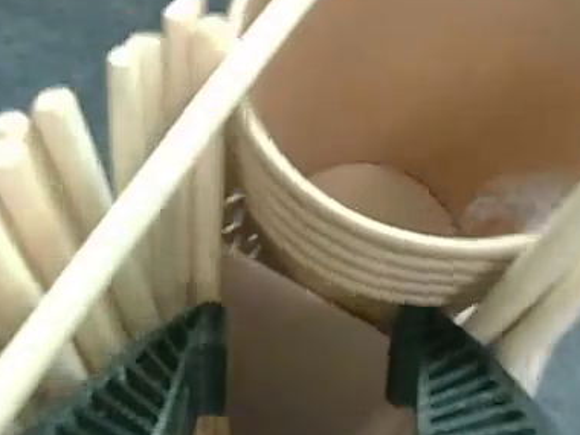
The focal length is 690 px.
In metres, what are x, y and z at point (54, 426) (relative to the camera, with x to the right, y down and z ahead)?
(-0.031, 0.027, 0.092)

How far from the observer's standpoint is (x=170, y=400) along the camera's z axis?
10.3 cm

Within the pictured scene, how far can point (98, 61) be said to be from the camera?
358 mm

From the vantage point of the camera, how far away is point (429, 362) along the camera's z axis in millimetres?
106

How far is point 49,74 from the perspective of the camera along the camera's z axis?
35.3cm

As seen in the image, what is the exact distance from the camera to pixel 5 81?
1.149 ft

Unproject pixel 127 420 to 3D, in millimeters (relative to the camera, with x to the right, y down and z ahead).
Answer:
(-23, 29, 99)

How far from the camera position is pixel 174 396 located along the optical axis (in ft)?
0.34

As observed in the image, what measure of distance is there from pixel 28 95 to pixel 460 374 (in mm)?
303

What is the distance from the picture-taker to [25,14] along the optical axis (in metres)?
0.38

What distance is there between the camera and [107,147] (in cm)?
33.2

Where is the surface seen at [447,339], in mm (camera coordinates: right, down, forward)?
(25, 19, 110)

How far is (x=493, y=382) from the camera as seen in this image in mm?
101

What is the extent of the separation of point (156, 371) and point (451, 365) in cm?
4.6
